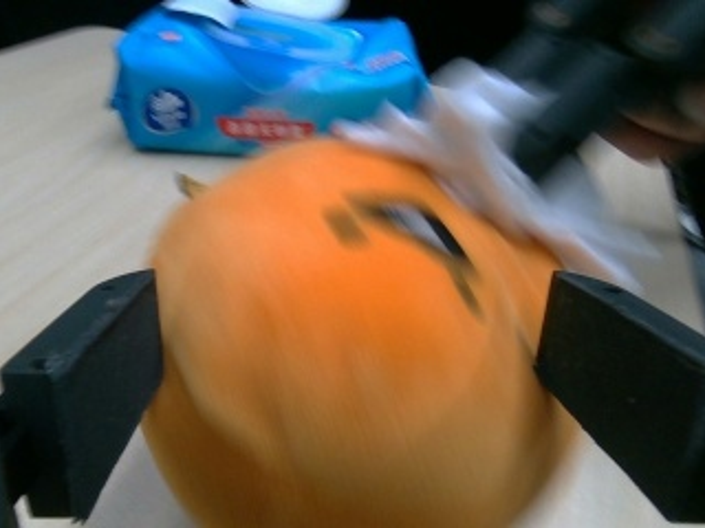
<question>please estimate depth for pixel 628,456</question>
<answer>0.08 m</answer>
<question>Find the depth of pixel 42,34.</question>
<answer>1.23 m</answer>
<question>Find the distance between pixel 278,137 and the camera.</question>
<answer>0.30 m</answer>
<question>Give the depth of pixel 217,454 relative to the camera.</question>
<answer>0.08 m</answer>
<question>What's the z-distance of pixel 111,163 from the camera?</question>
<answer>0.30 m</answer>
